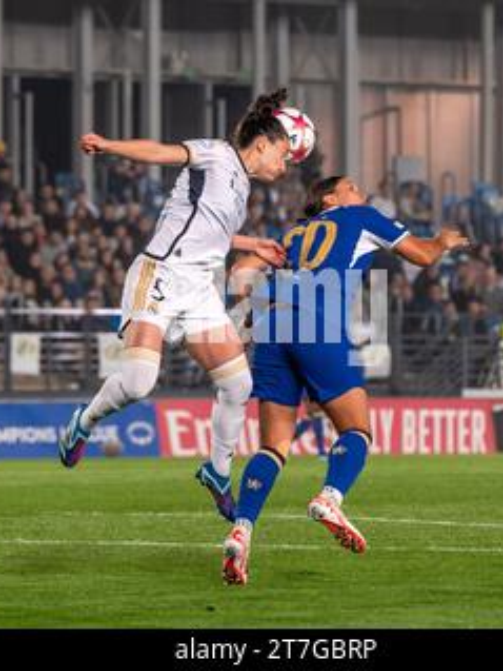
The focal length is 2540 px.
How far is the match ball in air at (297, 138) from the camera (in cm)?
1414.8
